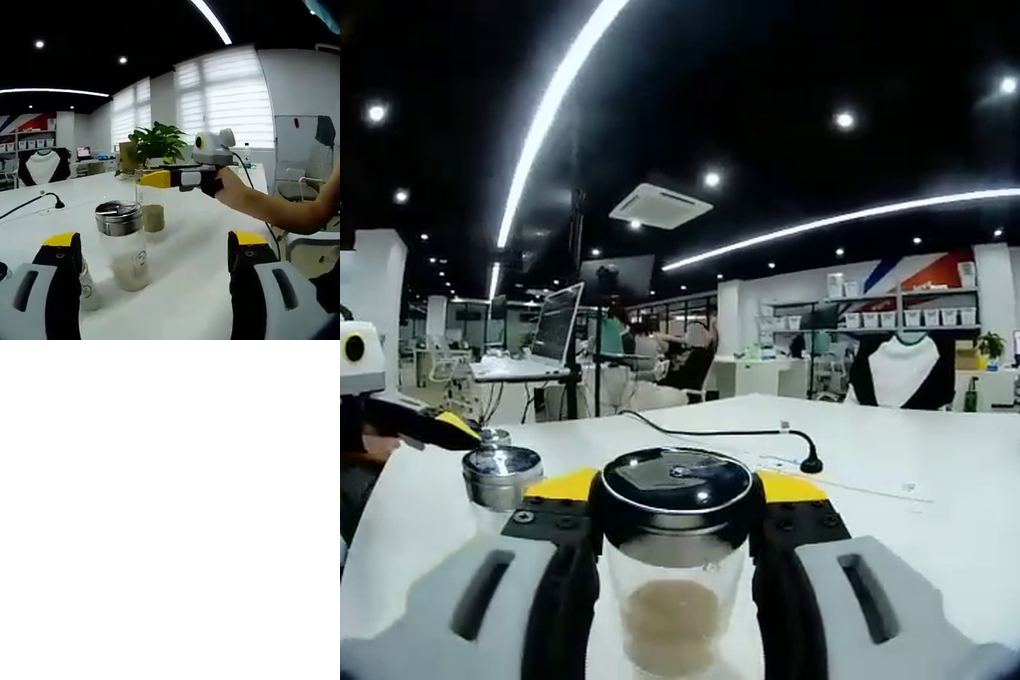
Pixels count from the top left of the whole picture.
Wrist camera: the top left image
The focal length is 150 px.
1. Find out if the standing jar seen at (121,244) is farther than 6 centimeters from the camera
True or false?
True
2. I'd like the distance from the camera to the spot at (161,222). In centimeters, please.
The distance from the camera to the spot at (161,222) is 26.9 centimeters.
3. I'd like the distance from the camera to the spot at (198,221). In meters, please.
The camera sees the spot at (198,221) at a depth of 0.365 meters.
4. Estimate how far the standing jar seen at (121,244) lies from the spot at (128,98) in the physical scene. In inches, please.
Going straight from the spot at (128,98) to the standing jar seen at (121,244) covers 157.4 inches.
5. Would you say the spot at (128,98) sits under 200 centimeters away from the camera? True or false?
False
